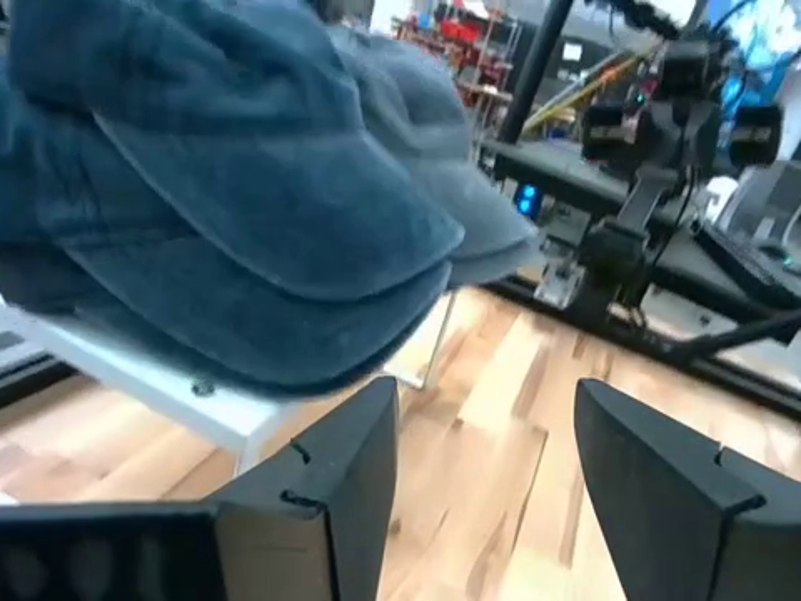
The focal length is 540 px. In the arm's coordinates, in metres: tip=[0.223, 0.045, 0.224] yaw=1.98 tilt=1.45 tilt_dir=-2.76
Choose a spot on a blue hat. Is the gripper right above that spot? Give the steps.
Blue hat: pixel (42, 186)
Spot straight below the gripper: below the image
Gap right in the image ≈ -0.169 m
Gap up in the image ≈ 0.123 m
Image right, in the arm's axes = (cos(yaw), sin(yaw)) = (cos(1.98), sin(1.98)) = (-0.398, 0.917)
Image up, in the arm's axes = (-sin(yaw), cos(yaw)) = (-0.917, -0.398)
Move = gap right · image right + gap up · image up = -0.169 · (-0.398, 0.917) + 0.123 · (-0.917, -0.398) = (-0.046, -0.204) m
Target = tip + move = (0.223, 0.045) + (-0.046, -0.204) = (0.177, -0.159) m
Length of the move = √((-0.046)² + (-0.204)²) = 0.209 m
Lined up (within 0.02 m)? 0.209 ≥ 0.02, so no
